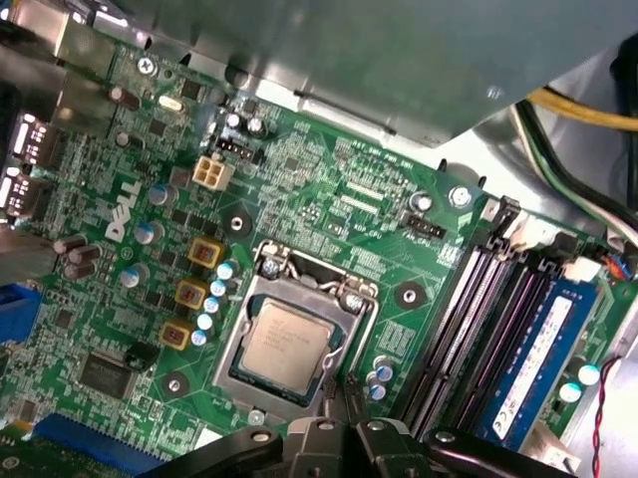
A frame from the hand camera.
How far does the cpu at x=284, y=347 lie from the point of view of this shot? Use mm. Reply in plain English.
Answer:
The cpu at x=284, y=347 has a depth from the camera of 158 mm.
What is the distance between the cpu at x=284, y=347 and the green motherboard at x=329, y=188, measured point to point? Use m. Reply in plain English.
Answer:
A string stretched from the cpu at x=284, y=347 to the green motherboard at x=329, y=188 would measure 0.066 m.
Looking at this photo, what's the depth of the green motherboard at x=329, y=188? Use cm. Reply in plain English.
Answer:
Relative to the camera, the green motherboard at x=329, y=188 sits at a depth of 15.7 cm.
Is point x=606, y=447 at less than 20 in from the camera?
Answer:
Yep.
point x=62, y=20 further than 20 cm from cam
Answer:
Nope.
